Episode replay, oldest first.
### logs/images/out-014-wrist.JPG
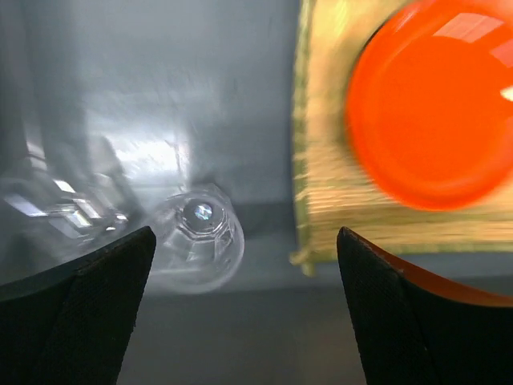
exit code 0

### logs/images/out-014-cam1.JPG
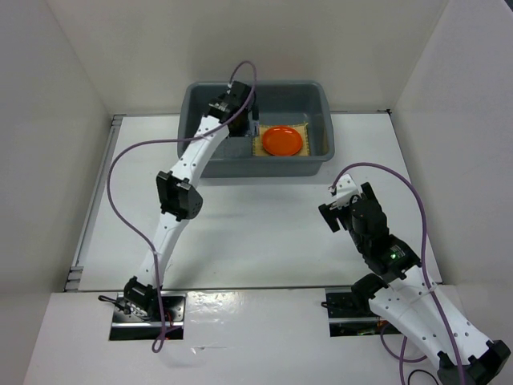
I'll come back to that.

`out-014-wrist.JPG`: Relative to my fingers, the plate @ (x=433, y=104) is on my right.
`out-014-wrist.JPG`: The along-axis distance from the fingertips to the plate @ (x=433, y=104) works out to 0.125 m.
